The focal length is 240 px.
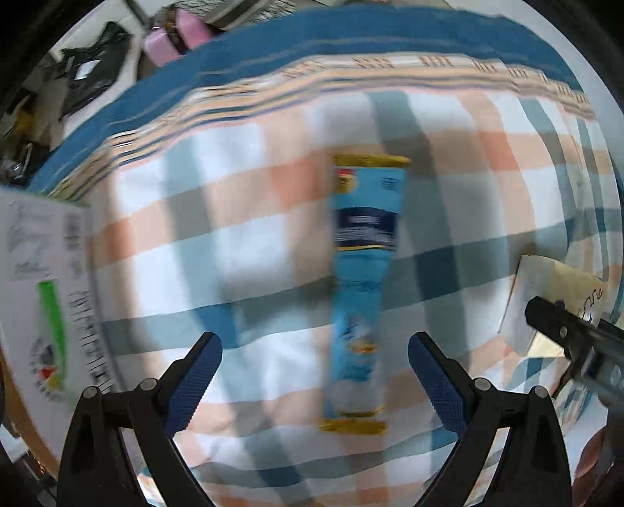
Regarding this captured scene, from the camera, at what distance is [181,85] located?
132 millimetres

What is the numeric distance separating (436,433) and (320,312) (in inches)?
6.06

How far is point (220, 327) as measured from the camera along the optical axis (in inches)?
5.53

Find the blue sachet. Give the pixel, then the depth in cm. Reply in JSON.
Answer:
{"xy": [361, 289], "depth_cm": 12.9}

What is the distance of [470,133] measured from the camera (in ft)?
0.407

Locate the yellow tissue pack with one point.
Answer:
[546, 296]

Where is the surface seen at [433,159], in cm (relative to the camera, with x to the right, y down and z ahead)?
(7.7, -6.8, 13.0)

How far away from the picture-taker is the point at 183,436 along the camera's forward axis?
5.78 inches

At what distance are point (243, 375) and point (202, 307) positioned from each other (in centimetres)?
5.3

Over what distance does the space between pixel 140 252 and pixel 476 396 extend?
0.201m

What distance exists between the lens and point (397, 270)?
0.136 metres

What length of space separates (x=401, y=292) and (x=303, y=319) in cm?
6.2

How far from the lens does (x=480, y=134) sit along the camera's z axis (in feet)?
0.403

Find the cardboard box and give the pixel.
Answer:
(43, 296)

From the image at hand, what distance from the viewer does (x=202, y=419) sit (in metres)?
0.145

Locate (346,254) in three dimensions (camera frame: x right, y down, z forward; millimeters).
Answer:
(17, -6, 127)

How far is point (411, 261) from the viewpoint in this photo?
0.445 feet
